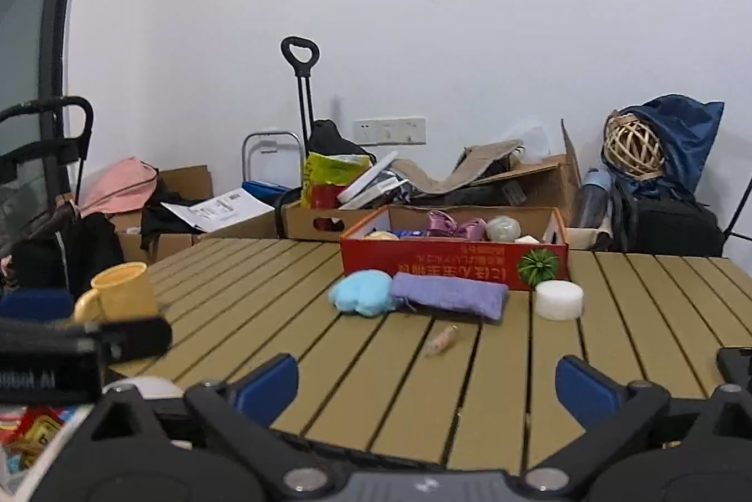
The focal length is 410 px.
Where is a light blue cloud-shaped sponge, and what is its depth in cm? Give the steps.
Position in the image: (362, 293)
Edge pixels: (327, 298), (391, 291)
Span in the image = √((391 - 327)² + (298 - 291)²) = 64 px
Actual span ≈ 8.3 cm
Depth = focal length · actual span / span in the image = 410 · 8.3 / 64 = 53.2 cm
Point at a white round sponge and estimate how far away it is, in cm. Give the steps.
Position in the image: (560, 300)
Edge pixels: (533, 301), (584, 301)
Span in the image = 584 - 533 = 51 px
Actual span ≈ 6.1 cm
Depth = focal length · actual span / span in the image = 410 · 6.1 / 51 = 49.0 cm
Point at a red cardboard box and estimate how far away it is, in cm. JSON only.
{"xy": [455, 257], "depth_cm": 55.2}
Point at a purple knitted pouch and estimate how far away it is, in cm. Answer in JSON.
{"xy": [450, 294], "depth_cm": 48.2}
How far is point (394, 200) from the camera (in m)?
0.83
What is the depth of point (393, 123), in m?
1.30
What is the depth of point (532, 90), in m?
1.15
